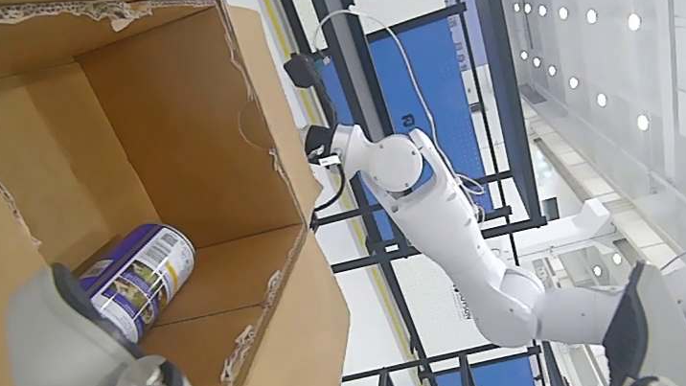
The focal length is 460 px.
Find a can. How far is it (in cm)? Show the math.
Pixel: (133, 280)
Endpoints: (111, 245), (169, 300)
Apparent span = sqrt((169 - 111)**2 + (300 - 245)**2) = 80 px
Physical span ~ 6.5 cm
Distance from the camera = focal length * physical span / apparent span = 460 * 6.5 / 80 = 37.4 cm
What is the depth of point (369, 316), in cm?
323.4
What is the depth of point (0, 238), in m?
0.16
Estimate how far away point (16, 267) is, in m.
0.16
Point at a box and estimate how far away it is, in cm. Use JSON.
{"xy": [65, 82], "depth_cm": 39.9}
